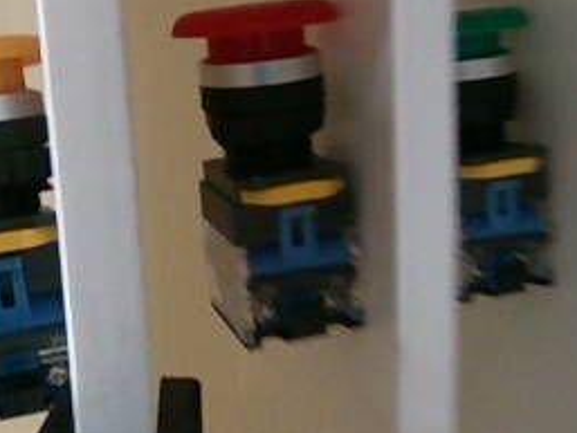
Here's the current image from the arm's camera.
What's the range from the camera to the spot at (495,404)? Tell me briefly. The depth is 10.9 in.
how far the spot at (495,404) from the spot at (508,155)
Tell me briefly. 3.2 in or so.
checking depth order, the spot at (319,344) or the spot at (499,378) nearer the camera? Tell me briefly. That's the spot at (319,344).
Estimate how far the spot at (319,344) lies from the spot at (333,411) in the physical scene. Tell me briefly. Around 0.6 in, point to point.
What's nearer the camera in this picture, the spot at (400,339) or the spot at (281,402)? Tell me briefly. The spot at (400,339).
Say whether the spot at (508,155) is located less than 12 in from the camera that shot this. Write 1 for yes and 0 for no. 1
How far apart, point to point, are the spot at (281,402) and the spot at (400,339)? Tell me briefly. It comes to 2.8 in.
